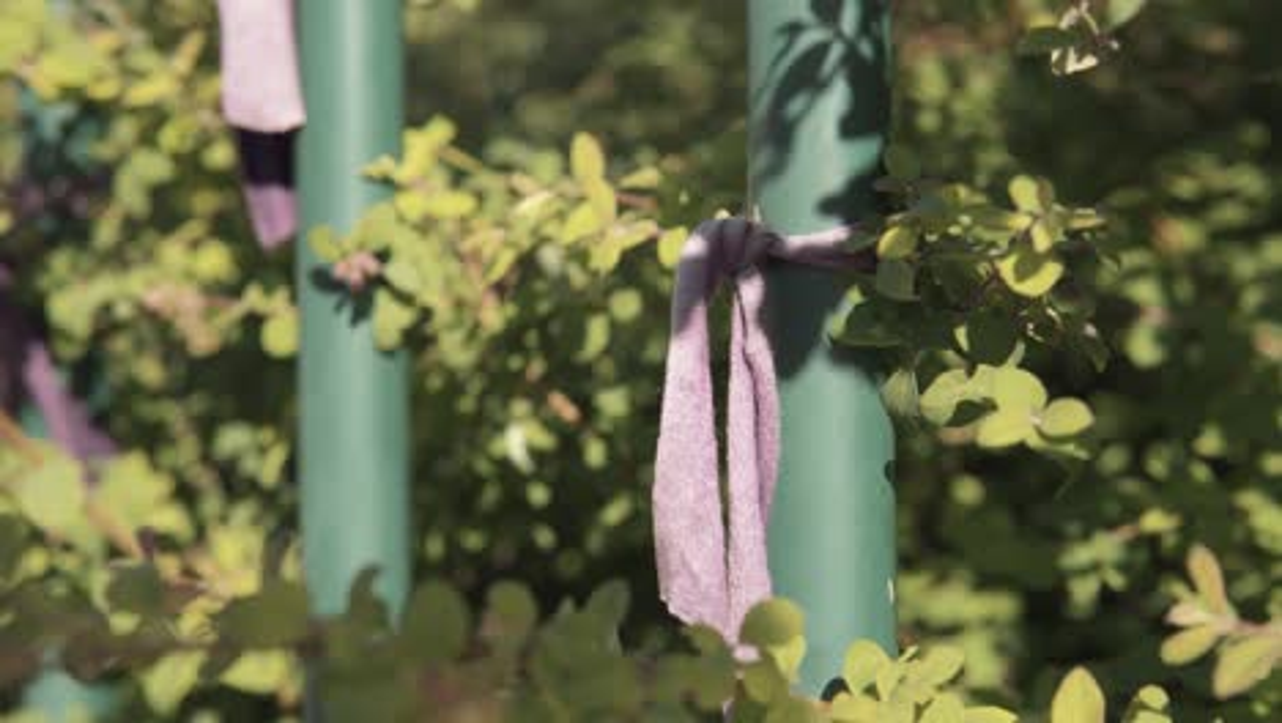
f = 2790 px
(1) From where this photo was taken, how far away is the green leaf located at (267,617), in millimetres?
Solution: Roughly 807 mm.
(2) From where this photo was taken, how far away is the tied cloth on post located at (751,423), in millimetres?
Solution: Roughly 1050 mm.
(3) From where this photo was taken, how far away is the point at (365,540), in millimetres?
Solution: Roughly 1319 mm.
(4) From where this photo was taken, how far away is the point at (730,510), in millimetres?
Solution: Roughly 1050 mm.
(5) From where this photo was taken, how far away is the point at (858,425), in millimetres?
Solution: Roughly 1057 mm.
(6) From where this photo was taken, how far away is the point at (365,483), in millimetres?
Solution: Roughly 1325 mm.
